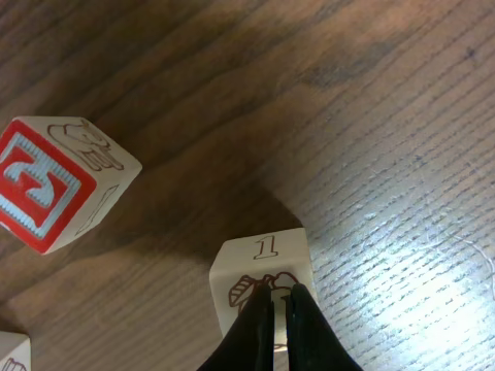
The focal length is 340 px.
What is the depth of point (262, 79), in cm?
11.5
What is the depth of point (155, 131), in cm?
12.0
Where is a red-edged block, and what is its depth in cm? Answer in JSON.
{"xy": [34, 189], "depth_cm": 9.4}
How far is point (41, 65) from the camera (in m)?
0.118
